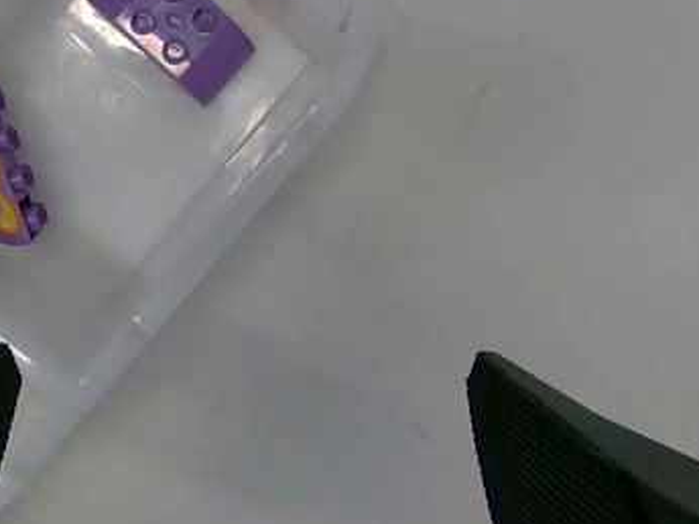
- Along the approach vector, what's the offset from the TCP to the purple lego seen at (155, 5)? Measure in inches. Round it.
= 7
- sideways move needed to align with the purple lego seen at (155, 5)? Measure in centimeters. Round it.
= left 4
